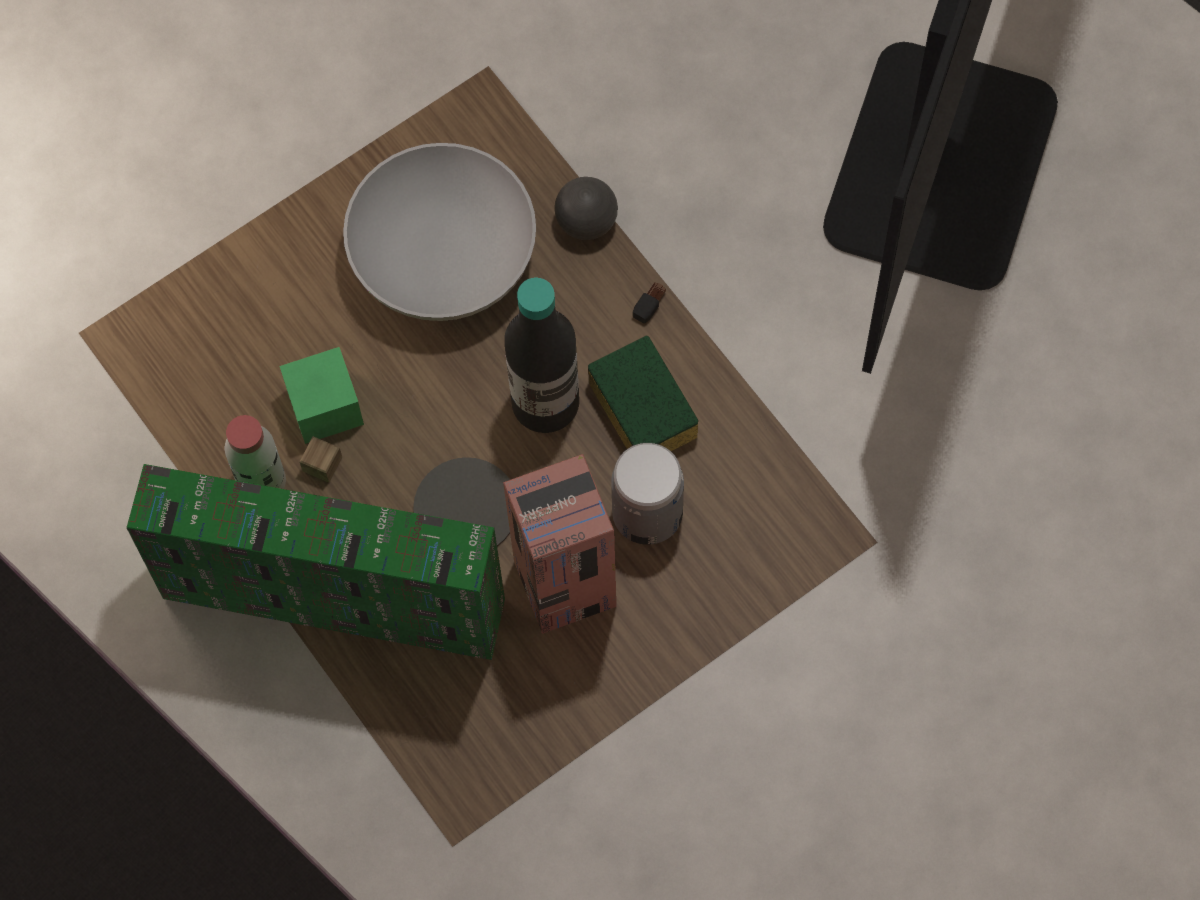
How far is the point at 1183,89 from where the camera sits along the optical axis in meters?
2.613

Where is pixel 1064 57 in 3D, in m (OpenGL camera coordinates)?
(0.429, 0.362, -2.626)

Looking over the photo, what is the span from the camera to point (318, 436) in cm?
249.5

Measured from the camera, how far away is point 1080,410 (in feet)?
8.207

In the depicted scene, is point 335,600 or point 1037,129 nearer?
point 335,600

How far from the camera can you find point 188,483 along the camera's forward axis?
90.14 inches

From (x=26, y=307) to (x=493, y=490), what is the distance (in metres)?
0.458

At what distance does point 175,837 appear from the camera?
3.308 metres

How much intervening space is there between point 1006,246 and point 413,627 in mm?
638

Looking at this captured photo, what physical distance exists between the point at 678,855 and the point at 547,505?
32.8 centimetres

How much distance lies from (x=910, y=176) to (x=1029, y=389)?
481mm

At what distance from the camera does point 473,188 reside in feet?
8.416

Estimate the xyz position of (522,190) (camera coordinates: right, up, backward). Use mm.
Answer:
(-69, 230, -2523)

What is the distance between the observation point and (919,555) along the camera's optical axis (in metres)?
2.456

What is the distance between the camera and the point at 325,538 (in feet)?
7.451

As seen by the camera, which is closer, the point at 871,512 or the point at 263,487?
the point at 263,487
